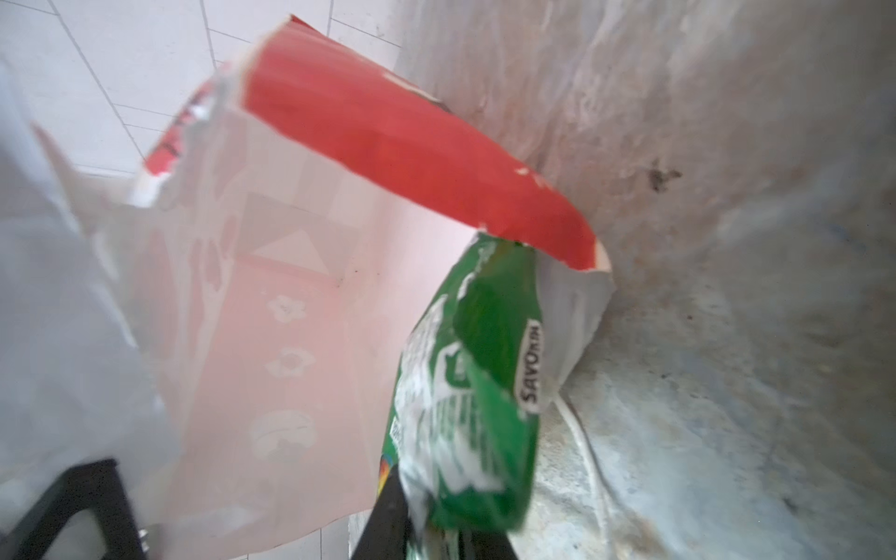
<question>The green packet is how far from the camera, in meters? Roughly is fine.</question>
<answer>0.06 meters</answer>
